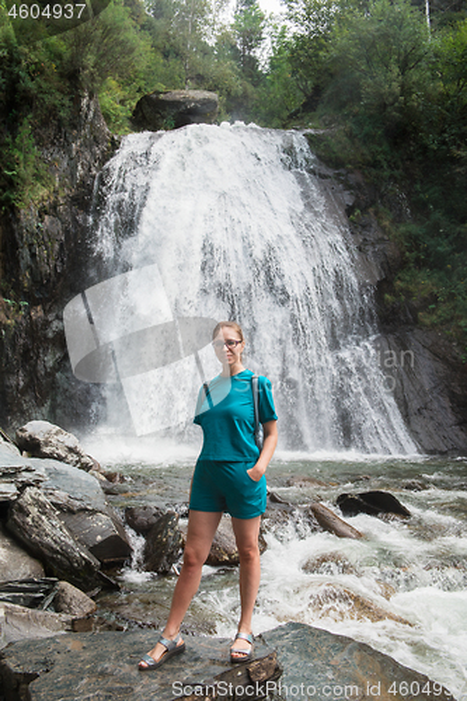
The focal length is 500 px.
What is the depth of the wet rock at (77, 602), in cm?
370.1
